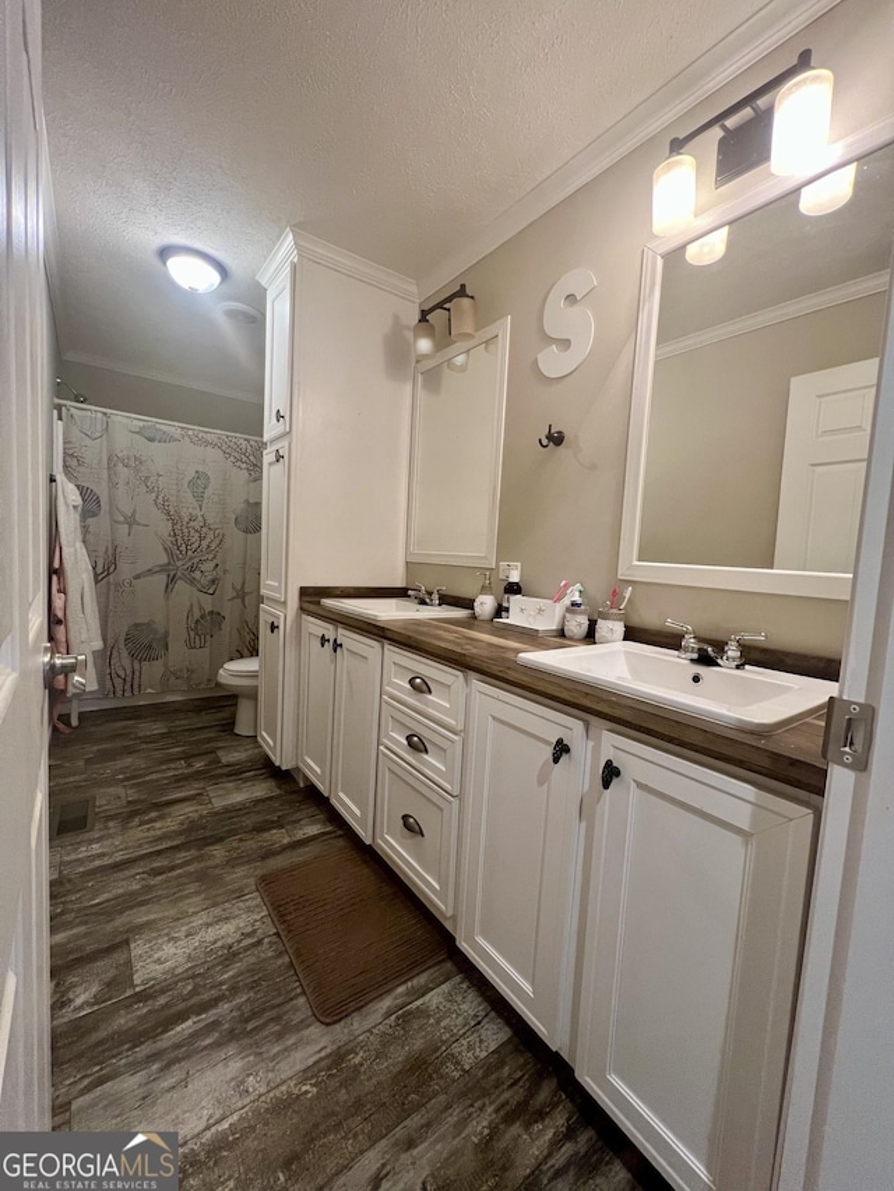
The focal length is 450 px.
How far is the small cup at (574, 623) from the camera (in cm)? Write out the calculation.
Endpoints: (575, 605), (575, 641)
Real size ≈ 11.4 cm
Size in the image = 641 - 605 = 36 px
Depth = focal length · real size / size in the image = 450 · 11.4 / 36 = 142.5 cm
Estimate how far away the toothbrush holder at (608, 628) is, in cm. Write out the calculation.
Endpoints: (609, 608), (609, 643)
Real size ≈ 10.6 cm
Size in the image = 643 - 608 = 35 px
Depth = focal length · real size / size in the image = 450 · 10.6 / 35 = 136.3 cm
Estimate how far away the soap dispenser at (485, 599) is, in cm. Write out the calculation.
Endpoints: (486, 571), (486, 621)
Real size ≈ 20.2 cm
Size in the image = 621 - 571 = 50 px
Depth = focal length · real size / size in the image = 450 · 20.2 / 50 = 181.8 cm
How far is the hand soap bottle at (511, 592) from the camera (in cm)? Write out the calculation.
Endpoints: (506, 563), (507, 618)
Real size ≈ 21.0 cm
Size in the image = √((507 - 506)² + (618 - 563)²) = 55 px
Depth = focal length · real size / size in the image = 450 · 21.0 / 55 = 171.8 cm
